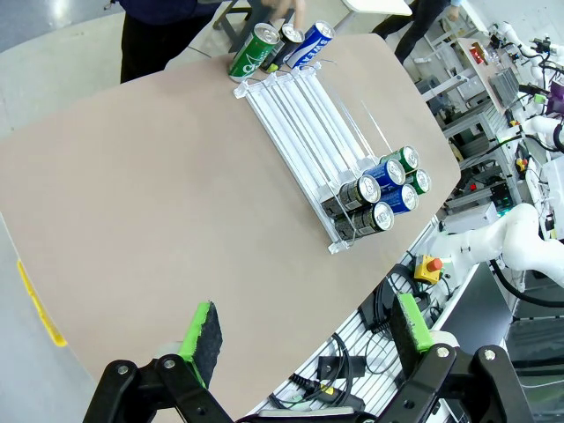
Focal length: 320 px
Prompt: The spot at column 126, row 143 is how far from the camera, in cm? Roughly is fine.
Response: Roughly 47cm from the viewpoint.

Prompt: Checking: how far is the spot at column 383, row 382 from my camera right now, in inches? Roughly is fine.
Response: Looks like 32in.

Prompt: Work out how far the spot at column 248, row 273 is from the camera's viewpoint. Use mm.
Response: About 529mm.

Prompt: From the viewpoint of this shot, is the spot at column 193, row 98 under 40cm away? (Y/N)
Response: N

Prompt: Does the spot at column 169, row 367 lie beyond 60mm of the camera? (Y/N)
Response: Y

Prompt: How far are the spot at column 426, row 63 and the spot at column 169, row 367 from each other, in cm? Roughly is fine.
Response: The distance is about 413cm.

